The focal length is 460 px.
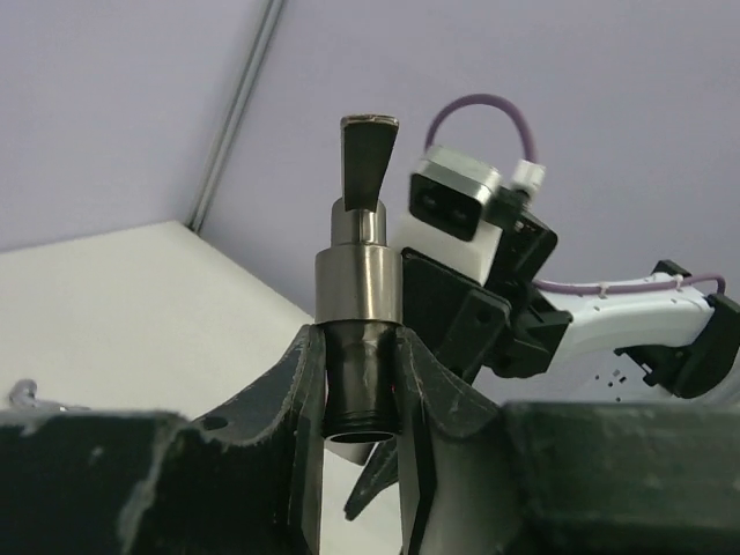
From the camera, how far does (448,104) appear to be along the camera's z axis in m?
0.79

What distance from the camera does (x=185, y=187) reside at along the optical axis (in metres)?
0.94

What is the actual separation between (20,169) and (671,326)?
0.81 metres

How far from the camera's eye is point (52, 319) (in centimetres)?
60.2

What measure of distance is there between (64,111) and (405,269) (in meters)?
0.62

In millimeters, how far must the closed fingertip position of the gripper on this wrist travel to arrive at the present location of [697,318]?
413

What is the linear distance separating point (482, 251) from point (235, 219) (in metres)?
0.84

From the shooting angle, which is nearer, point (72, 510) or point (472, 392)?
point (72, 510)

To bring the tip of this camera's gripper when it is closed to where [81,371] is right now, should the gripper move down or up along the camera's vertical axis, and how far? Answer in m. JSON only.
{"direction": "down", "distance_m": 0.096}

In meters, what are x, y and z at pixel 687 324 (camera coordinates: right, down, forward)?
(0.298, 0.042, 0.423)

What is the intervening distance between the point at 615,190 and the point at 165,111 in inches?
30.19

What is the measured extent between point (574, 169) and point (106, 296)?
76.8 cm

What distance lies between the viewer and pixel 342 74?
2.747ft

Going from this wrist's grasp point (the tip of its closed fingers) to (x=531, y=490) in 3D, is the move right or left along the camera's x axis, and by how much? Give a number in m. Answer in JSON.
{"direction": "right", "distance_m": 0.016}

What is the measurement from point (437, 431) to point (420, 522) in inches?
0.98

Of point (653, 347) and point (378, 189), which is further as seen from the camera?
point (653, 347)

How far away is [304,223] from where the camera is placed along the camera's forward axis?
0.94 m

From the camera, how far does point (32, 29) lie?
0.53 metres

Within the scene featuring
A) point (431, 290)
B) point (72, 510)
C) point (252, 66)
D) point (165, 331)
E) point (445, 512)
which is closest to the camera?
point (72, 510)

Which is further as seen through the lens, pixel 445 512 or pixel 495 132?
pixel 495 132

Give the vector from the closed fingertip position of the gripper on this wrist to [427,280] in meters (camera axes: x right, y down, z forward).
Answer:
(0.033, -0.018, 0.094)

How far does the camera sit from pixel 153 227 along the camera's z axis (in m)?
0.91

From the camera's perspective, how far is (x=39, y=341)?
22.27 inches

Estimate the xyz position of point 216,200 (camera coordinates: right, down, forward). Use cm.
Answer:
(-34.1, -17.5, 100.0)

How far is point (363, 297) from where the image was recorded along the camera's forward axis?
0.14m

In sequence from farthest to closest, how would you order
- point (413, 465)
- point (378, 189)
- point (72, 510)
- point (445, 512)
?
point (378, 189) > point (413, 465) > point (445, 512) > point (72, 510)

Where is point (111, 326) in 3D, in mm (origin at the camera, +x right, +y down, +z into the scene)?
(-370, 67, 642)
